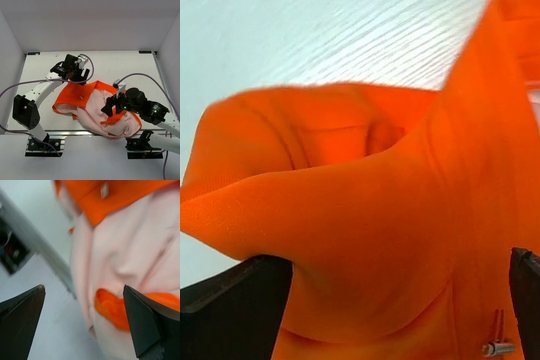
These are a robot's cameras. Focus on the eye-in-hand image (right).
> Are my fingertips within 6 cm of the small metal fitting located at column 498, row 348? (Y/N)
N
